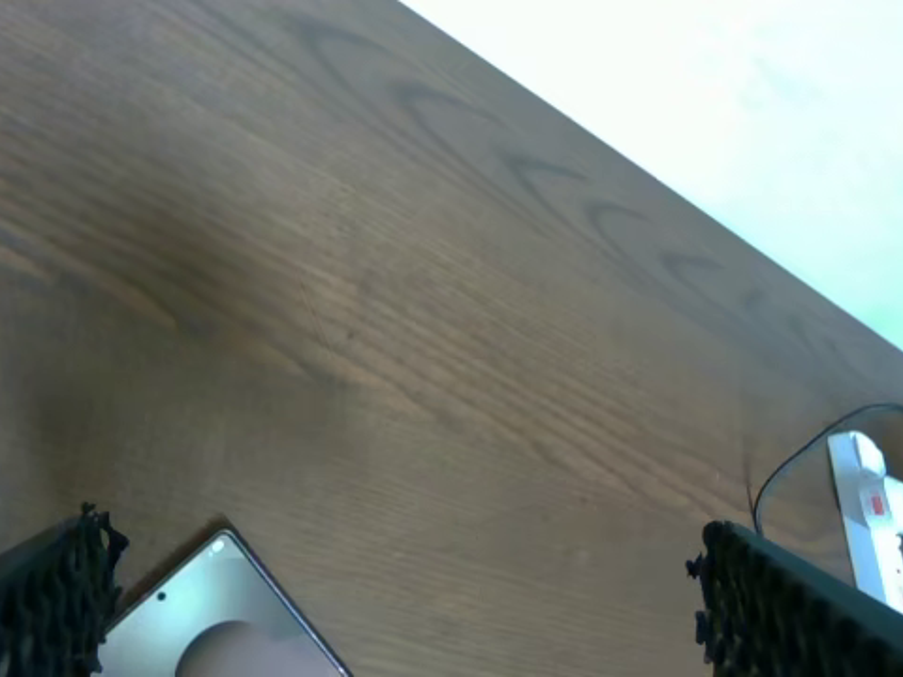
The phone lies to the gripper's left.
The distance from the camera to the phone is 27.7 cm.
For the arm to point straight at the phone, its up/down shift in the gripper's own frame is 16.6 cm down.
